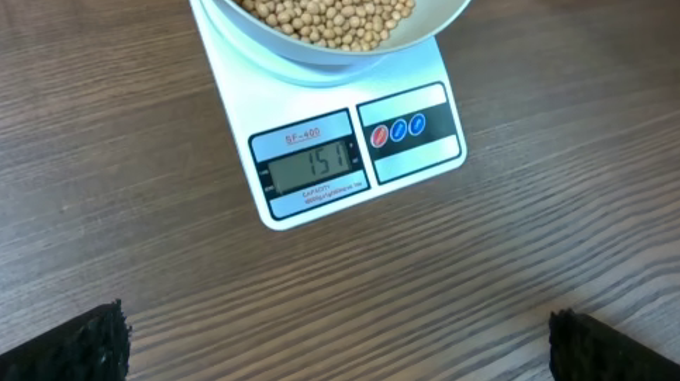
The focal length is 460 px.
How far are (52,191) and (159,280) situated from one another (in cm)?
8.1

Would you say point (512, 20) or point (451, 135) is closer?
point (451, 135)

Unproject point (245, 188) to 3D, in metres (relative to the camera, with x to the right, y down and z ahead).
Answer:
(-0.061, -0.001, 0.297)

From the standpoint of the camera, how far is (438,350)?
0.32 meters

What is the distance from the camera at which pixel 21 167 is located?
265 mm

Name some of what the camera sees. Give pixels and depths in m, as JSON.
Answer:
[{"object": "scale", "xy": [356, 158], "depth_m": 0.300}]

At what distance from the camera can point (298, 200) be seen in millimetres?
289

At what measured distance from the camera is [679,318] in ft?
1.25

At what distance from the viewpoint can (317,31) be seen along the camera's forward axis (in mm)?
255

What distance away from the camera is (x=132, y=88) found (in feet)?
0.93

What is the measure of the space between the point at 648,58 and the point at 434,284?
0.938ft

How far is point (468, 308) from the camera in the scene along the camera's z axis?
331 mm

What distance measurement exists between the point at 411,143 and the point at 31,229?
0.775 feet

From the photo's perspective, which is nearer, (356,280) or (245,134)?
(245,134)

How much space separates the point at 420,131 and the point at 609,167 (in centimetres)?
18.1

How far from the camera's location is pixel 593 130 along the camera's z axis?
371mm

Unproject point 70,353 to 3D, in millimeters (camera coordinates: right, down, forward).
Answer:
(-46, 28, 79)
